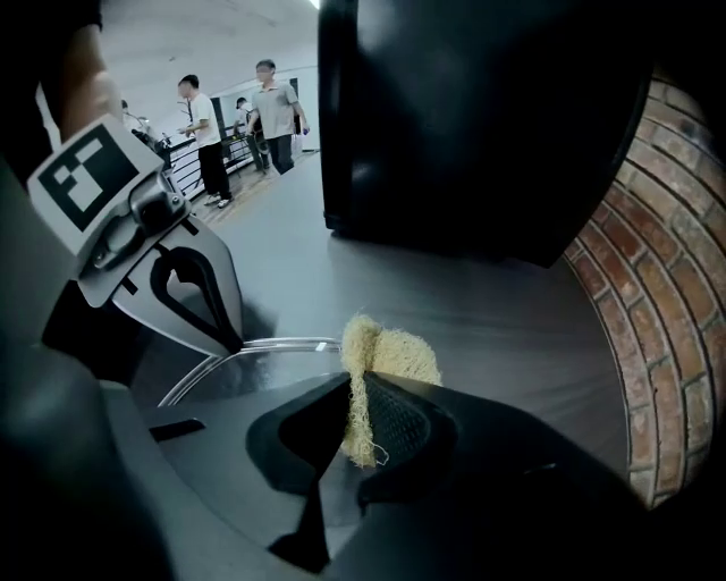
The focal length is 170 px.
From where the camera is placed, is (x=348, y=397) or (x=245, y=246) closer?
(x=348, y=397)

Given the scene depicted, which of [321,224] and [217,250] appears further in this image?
[321,224]

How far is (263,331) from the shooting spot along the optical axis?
15.2cm

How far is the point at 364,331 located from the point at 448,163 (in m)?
0.19

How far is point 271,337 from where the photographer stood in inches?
5.88

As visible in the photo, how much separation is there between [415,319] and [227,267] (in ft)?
0.58

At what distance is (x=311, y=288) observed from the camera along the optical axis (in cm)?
18.7

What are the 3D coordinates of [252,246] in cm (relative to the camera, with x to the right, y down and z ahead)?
(-16.5, -5.9, 23.0)

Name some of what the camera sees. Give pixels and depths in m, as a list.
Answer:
- yellow fibre scrubber [383,353]: 0.113 m

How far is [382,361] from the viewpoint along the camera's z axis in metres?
0.11

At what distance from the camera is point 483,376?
133 mm

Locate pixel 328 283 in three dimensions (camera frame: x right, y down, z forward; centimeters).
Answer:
(-3.8, -0.3, 19.3)

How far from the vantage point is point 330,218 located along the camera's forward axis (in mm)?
227

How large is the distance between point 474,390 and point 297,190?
1.567 ft

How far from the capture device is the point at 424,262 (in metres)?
0.22

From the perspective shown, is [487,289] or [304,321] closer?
[304,321]

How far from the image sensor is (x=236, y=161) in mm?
2712

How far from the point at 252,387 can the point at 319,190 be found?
396mm
